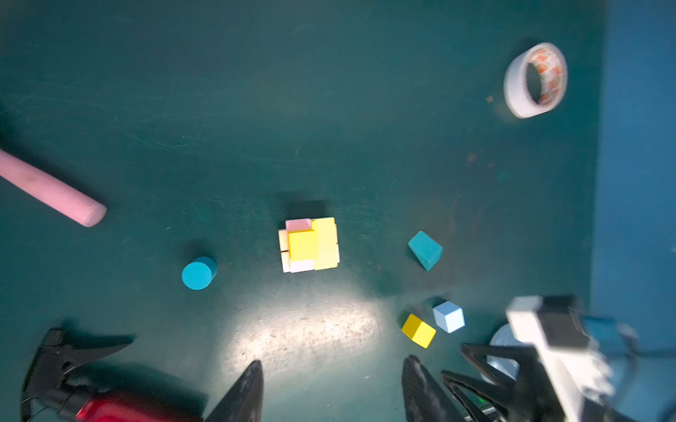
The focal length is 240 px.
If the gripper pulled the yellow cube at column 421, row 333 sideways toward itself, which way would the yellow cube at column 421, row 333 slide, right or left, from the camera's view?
left

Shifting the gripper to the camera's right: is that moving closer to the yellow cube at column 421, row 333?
yes

